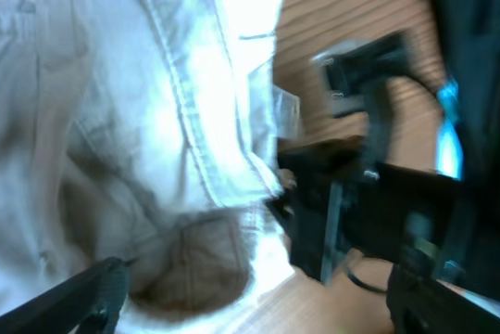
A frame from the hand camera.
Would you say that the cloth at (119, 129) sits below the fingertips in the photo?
no

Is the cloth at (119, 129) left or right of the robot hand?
left

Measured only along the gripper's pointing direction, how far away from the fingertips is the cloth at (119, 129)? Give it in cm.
about 9.0 centimetres

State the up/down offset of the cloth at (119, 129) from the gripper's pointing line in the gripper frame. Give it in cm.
up: 1.8 centimetres

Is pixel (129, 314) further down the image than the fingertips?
yes

